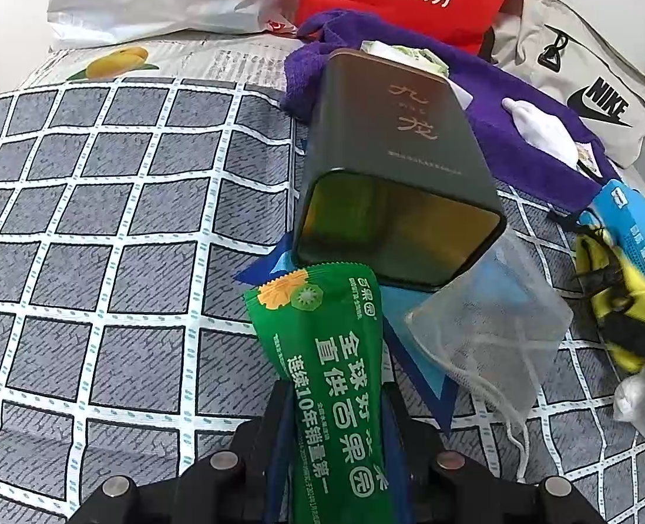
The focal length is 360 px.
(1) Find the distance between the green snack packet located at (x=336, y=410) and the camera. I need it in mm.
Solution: 112 mm, roughly.
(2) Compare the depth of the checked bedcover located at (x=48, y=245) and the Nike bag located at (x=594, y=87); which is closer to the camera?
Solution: The checked bedcover is closest.
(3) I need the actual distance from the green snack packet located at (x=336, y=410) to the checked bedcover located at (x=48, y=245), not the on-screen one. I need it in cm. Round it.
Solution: It comes to 15 cm.
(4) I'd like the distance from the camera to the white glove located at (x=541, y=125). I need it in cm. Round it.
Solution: The camera is 29 cm from the white glove located at (x=541, y=125).
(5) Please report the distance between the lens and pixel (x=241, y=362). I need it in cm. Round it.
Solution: Pixel (x=241, y=362) sits about 13 cm away.
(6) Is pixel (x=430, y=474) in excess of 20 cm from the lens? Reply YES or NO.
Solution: NO.
